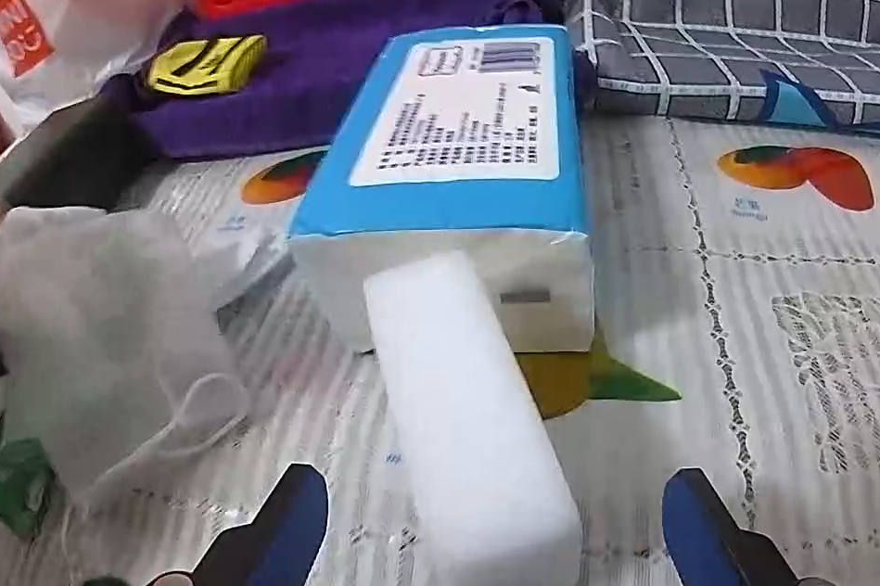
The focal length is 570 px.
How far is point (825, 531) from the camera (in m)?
0.14
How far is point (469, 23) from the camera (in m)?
0.39
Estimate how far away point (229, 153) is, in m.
0.31
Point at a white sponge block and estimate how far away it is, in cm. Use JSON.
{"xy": [496, 514], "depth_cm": 11.1}
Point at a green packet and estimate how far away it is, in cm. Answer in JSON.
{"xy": [18, 484], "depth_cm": 16.2}
